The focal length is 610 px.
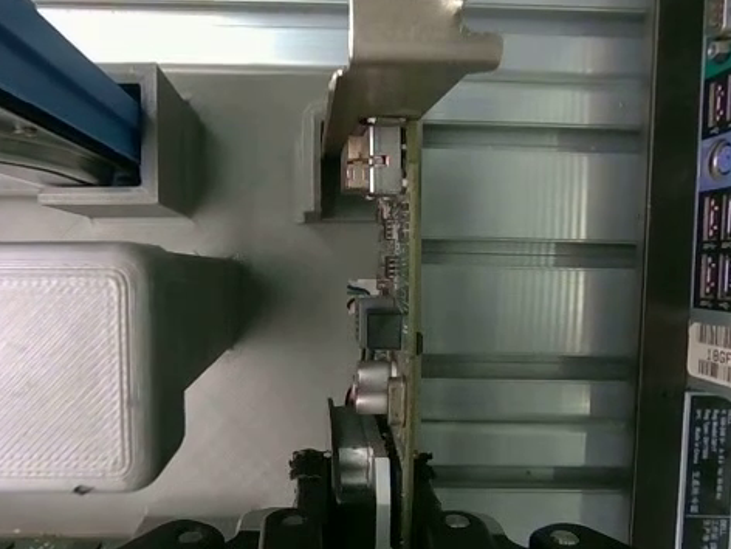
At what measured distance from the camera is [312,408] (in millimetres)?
208

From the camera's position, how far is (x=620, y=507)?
8.57 inches

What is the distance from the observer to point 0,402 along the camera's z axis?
2.47 inches

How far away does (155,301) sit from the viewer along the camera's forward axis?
0.224 ft

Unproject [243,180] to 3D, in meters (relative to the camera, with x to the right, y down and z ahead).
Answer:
(-0.041, -0.032, 0.205)

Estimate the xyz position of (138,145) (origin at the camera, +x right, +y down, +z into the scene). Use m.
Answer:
(-0.062, -0.035, 0.163)

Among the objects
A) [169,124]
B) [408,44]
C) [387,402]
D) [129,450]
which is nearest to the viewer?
[129,450]

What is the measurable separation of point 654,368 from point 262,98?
0.16 metres

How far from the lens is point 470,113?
213 millimetres

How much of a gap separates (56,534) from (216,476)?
59 millimetres

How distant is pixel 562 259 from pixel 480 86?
0.07 m

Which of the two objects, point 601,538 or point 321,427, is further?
point 321,427

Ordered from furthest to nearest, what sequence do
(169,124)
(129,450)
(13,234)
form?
(13,234) → (169,124) → (129,450)

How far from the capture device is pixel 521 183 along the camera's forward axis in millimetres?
215

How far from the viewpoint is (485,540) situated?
103 millimetres

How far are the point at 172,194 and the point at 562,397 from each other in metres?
0.15

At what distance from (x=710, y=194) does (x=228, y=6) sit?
167mm

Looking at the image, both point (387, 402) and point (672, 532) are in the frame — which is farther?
point (672, 532)

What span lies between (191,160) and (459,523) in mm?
139

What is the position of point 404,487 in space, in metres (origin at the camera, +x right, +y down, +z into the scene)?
(0.008, 0.043, 0.122)

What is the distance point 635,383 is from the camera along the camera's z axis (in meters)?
0.21

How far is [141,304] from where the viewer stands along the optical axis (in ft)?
0.21

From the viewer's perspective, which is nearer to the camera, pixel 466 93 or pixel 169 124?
pixel 169 124
